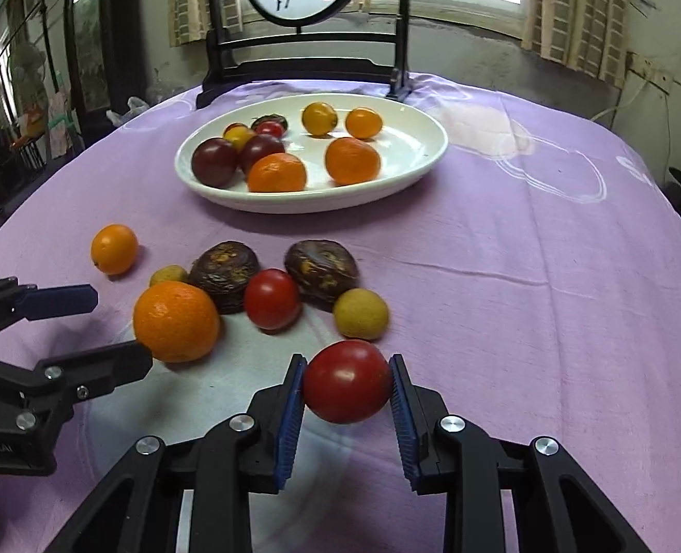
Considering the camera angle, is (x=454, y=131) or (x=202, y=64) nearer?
(x=454, y=131)

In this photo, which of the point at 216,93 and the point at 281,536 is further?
the point at 216,93

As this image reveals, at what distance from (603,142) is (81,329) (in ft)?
2.21

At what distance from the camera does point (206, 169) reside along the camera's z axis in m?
0.24

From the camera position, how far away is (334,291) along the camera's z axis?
0.16 m

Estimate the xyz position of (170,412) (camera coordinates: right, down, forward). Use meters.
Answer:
(-0.085, 0.067, 0.133)

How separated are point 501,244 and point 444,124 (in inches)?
8.75

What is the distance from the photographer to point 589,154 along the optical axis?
0.31m

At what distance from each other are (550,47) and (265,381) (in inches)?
36.40

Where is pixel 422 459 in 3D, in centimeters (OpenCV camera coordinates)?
(1.9, 4.4, 6.6)

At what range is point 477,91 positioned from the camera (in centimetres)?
44.7

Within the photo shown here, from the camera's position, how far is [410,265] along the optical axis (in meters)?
0.20

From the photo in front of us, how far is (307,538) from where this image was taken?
96 mm

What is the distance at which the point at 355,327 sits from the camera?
5.96 inches

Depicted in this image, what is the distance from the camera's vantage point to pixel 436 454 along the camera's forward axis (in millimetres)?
67

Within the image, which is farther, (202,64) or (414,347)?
(202,64)

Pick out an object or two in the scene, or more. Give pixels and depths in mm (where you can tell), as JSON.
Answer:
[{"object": "round red tomato", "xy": [347, 382], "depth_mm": 98}, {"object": "purple-clothed desk", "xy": [554, 319], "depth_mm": 163}, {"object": "white oval plate", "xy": [414, 164]}]

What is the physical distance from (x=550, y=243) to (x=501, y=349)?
113 mm
